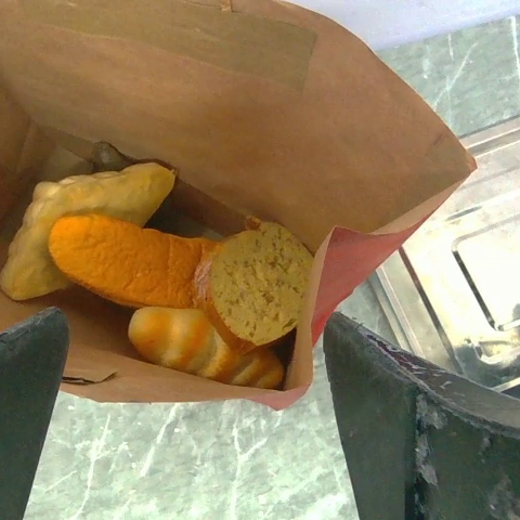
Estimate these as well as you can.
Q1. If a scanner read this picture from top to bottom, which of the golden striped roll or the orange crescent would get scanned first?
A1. The orange crescent.

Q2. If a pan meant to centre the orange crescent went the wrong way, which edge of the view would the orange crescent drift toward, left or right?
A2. Left.

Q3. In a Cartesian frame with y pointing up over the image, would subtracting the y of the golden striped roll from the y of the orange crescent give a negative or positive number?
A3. Positive.

